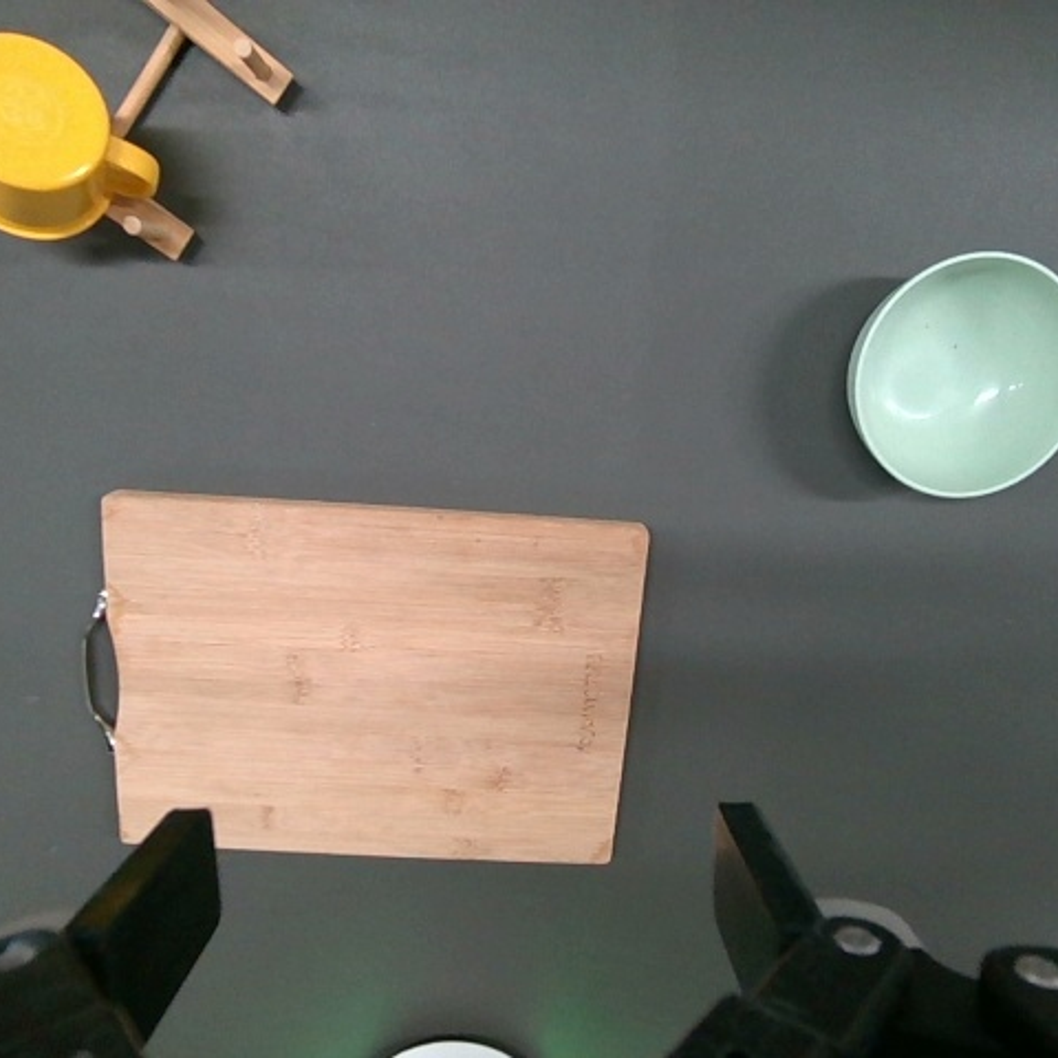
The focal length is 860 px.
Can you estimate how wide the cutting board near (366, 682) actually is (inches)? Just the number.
12.9
